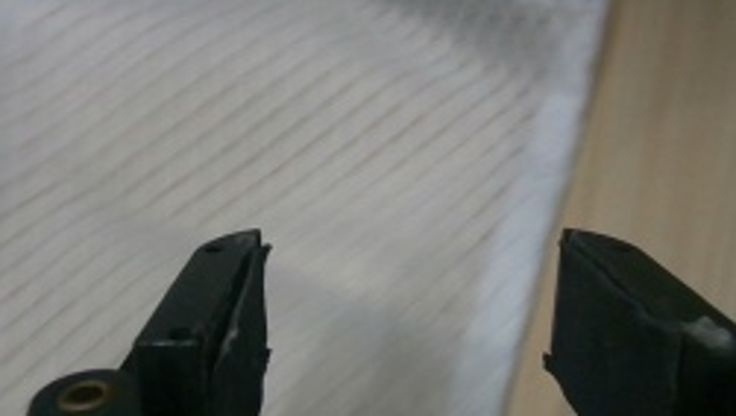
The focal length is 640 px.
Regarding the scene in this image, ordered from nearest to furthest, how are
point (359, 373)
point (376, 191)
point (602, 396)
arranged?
point (602, 396)
point (359, 373)
point (376, 191)

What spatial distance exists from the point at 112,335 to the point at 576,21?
163mm

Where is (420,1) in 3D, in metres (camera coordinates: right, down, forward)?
(0.017, -0.065, 0.203)

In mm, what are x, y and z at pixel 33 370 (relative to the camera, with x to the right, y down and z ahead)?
(-71, 35, 132)

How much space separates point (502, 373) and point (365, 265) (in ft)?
0.130

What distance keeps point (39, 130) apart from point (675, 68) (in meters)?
0.182

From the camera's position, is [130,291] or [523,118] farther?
[523,118]

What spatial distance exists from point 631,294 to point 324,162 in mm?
102

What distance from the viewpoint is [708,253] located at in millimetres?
157

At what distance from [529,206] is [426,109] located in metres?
0.039

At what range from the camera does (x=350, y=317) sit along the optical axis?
0.142 meters

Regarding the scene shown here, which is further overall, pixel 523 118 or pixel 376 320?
pixel 523 118

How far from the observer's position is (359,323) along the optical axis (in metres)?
0.142

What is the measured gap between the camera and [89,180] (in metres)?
0.159

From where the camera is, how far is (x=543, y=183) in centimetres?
16.7

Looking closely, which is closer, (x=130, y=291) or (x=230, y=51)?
(x=130, y=291)

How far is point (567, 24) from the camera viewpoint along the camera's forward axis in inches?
7.93

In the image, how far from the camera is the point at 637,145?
17.5 cm

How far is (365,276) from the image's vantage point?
0.149 meters

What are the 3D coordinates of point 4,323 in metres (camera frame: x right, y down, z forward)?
(-0.081, 0.026, 0.138)

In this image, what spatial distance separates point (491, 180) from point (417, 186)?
0.064 feet

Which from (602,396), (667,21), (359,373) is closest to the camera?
(602,396)

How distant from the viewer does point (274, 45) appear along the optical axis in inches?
7.39
